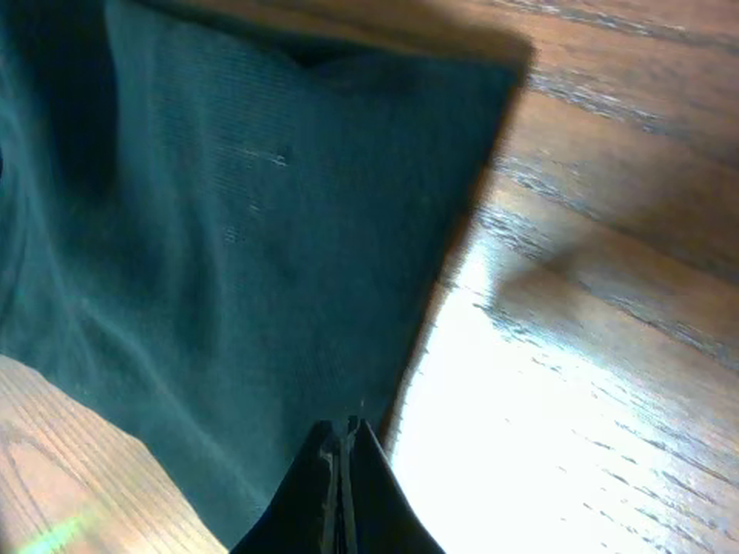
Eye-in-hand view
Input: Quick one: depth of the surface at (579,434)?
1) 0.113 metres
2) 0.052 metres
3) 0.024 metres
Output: 1
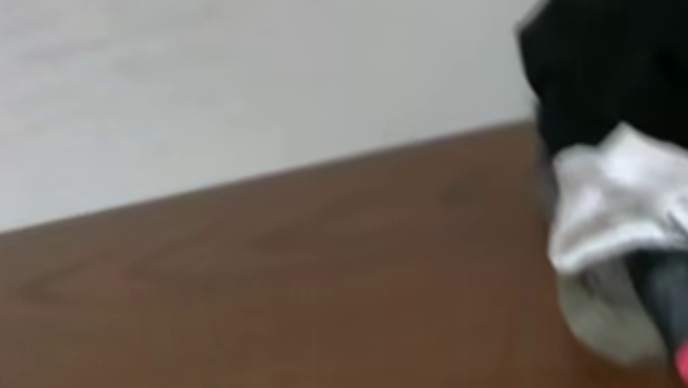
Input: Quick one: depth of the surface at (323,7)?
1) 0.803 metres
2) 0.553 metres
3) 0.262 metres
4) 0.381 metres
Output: 2
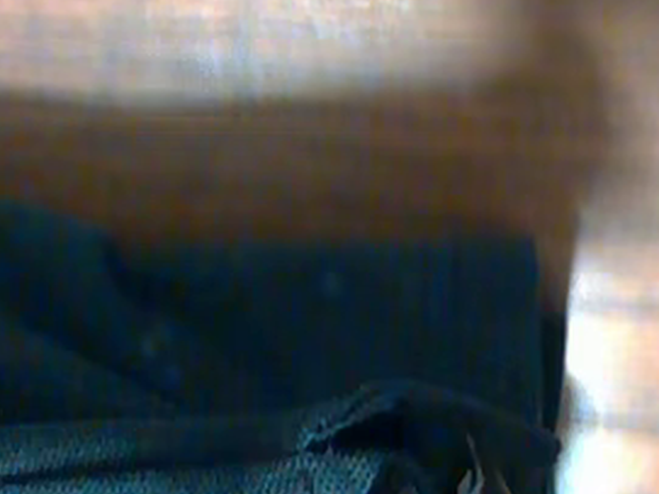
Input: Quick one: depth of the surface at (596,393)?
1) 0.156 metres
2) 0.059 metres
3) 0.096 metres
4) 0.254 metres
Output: 1
